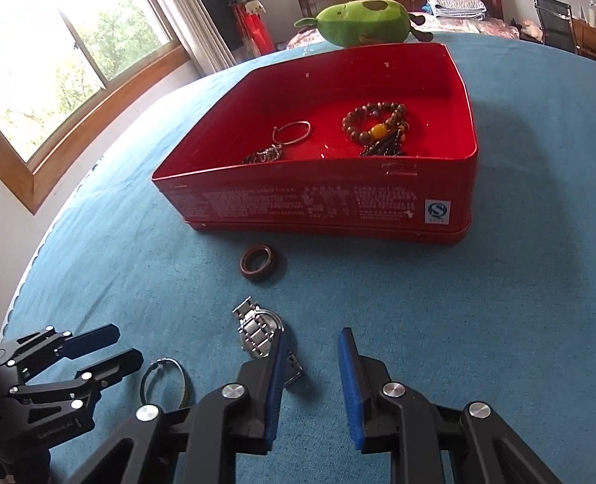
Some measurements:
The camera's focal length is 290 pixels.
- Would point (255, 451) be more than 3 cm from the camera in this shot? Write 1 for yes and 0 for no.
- 1
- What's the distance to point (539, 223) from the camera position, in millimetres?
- Point (539, 223) sits about 146 mm away.
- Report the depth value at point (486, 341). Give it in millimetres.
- 122 mm from the camera.
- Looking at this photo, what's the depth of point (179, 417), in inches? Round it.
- About 3 in.
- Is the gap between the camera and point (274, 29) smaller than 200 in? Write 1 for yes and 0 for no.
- 1
